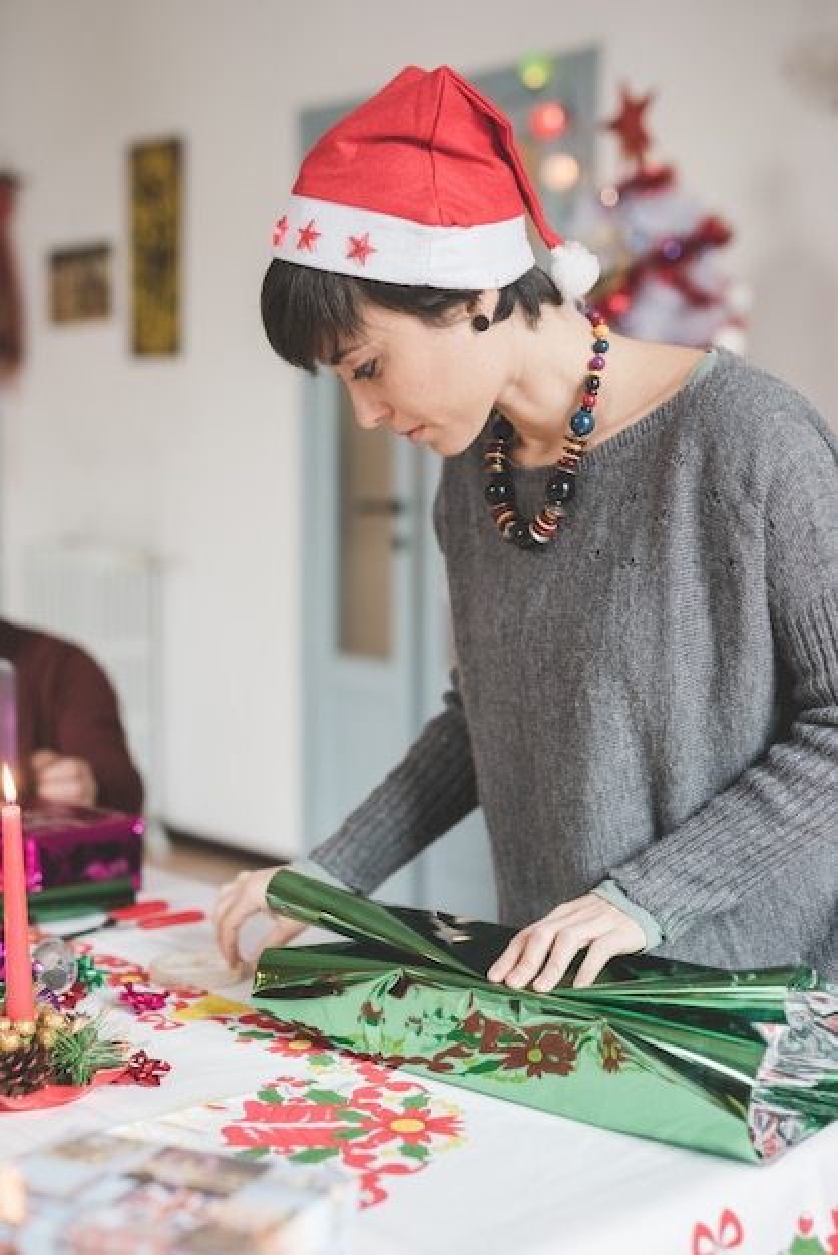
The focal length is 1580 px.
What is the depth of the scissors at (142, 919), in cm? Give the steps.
Opposite edges: (64, 934), (205, 913)
Real size parallel to the image plane ≈ 15.1 cm
Size in the image = √((205 − 64)² + (934 − 913)²) = 143 px
Distance from the camera = focal length × real size ÷ size in the image = 1580 × 15.1 ÷ 143 = 166.8 cm
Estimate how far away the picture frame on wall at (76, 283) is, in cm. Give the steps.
Opposite edges: (79, 246), (79, 321)
Real size parallel to the image plane ≈ 25.1 cm
Size in the image = 321 − 246 = 75 px
Distance from the camera = focal length × real size ÷ size in the image = 1580 × 25.1 ÷ 75 = 528.8 cm
